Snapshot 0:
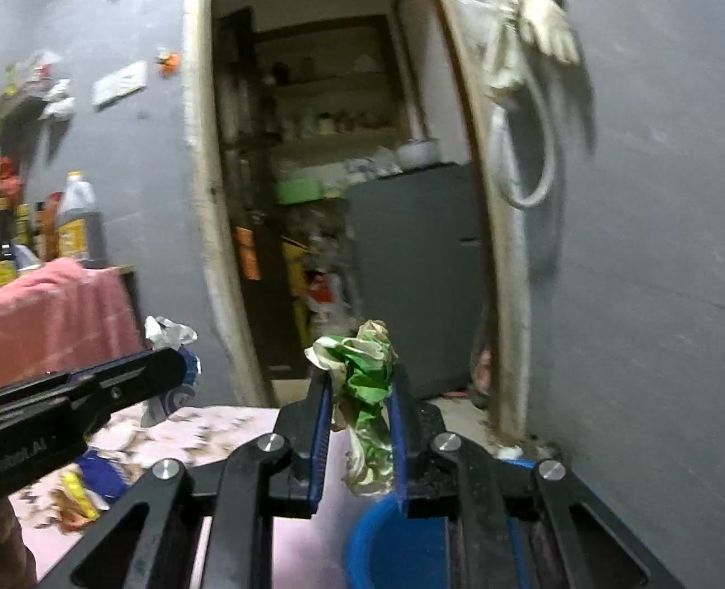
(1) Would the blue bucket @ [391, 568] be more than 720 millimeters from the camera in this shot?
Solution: no
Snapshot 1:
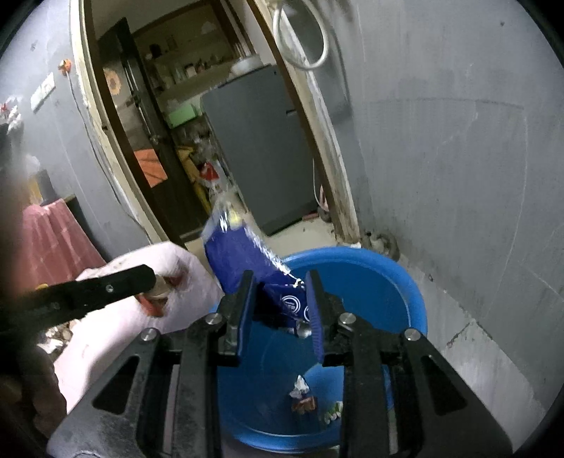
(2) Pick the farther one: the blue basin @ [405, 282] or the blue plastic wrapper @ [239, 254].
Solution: blue basin
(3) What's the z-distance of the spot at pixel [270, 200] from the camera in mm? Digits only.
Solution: 1155
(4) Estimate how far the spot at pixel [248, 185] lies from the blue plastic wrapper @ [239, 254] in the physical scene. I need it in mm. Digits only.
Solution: 982
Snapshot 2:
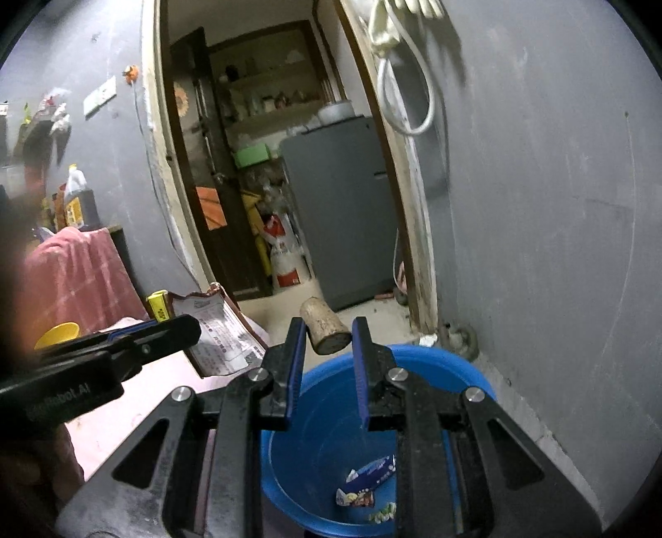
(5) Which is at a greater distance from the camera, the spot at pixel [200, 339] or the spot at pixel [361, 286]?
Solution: spot at pixel [361, 286]
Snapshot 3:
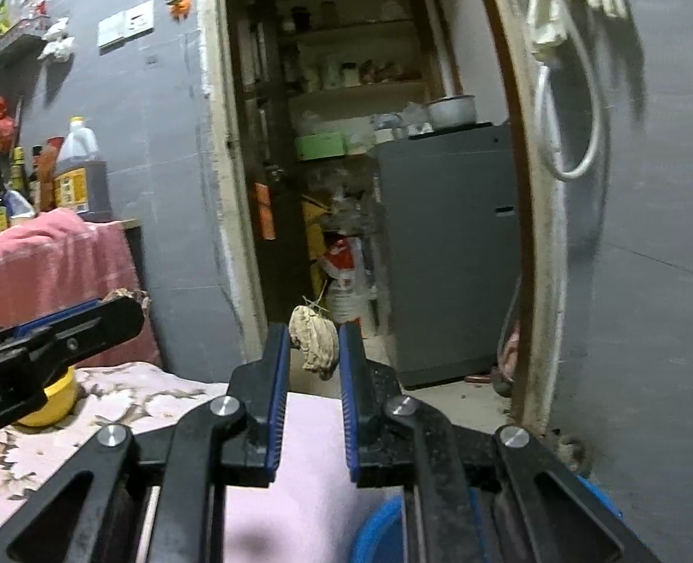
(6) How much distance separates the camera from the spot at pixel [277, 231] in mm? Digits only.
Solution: 1602
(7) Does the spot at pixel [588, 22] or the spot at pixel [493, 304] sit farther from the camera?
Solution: spot at pixel [493, 304]
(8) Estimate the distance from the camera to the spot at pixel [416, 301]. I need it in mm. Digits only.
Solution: 1180
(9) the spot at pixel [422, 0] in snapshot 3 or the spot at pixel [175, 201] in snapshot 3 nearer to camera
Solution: spot at pixel [175, 201] in snapshot 3
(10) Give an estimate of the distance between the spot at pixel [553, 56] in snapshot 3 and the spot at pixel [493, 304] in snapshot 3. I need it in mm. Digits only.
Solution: 823
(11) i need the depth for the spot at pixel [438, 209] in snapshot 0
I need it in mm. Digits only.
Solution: 1145
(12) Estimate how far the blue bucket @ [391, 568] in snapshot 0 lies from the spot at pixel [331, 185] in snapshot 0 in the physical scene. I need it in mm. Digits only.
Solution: 1931
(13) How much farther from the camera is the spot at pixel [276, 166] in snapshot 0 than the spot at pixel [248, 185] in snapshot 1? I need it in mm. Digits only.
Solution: 869
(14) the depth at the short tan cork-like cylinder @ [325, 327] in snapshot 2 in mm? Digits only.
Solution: 119
